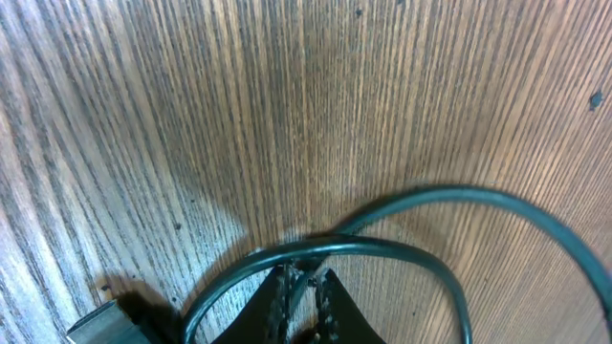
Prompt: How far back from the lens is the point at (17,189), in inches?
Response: I'd estimate 2.8 in.

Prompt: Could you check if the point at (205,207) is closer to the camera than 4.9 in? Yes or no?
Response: yes

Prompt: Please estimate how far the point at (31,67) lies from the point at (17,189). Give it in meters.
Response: It's about 0.030 m.

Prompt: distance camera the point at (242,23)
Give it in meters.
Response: I'd estimate 0.068 m.

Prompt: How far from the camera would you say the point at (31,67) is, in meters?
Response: I'd estimate 0.062 m.

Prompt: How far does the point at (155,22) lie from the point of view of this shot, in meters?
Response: Its depth is about 0.063 m.

